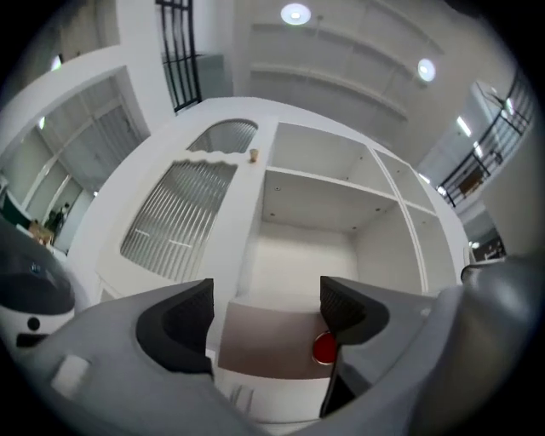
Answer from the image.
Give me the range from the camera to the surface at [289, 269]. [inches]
approximately 16.2 in
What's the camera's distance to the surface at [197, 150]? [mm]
approximately 306 mm
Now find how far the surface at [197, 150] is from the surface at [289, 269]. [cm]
approximately 46.2 cm
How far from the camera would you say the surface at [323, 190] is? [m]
approximately 0.313 m
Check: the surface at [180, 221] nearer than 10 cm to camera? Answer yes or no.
no
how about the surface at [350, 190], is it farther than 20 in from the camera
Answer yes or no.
no
